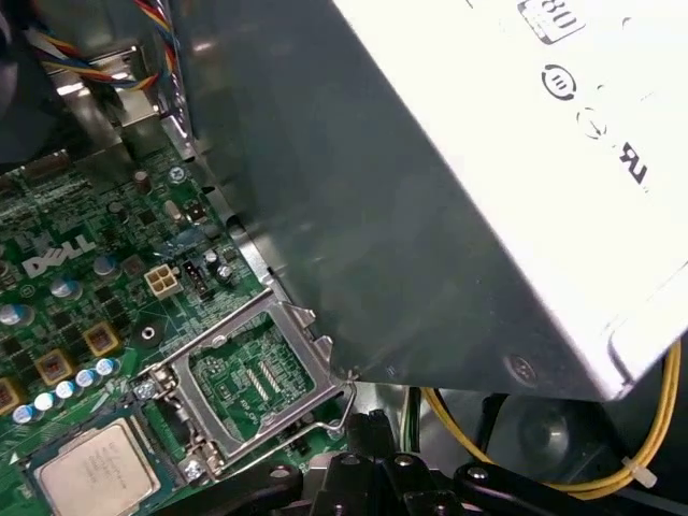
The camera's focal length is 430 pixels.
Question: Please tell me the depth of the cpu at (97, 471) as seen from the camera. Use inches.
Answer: 6.0 in.

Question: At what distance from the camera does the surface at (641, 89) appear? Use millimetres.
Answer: 71 mm.

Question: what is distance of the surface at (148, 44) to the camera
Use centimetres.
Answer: 15.9 cm.

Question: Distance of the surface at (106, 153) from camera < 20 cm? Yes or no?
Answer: Yes.

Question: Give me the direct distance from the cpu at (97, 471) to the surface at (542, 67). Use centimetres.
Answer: 18.3 cm.

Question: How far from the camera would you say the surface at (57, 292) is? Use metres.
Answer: 0.164 m.

